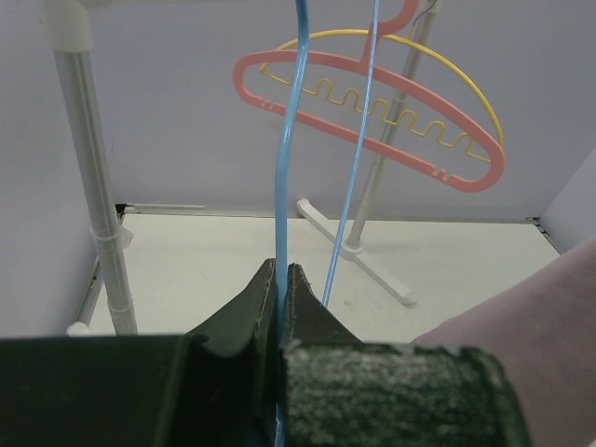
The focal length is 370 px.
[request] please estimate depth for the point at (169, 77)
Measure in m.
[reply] 0.696 meters
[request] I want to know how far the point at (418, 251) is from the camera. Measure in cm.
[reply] 89.2 centimeters
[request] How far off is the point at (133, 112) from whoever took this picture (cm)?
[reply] 73.3 centimeters
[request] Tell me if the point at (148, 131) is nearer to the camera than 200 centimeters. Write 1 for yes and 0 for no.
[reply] 1
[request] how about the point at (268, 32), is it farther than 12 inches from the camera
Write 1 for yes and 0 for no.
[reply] 1
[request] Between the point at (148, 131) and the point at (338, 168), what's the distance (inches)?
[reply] 17.1 inches
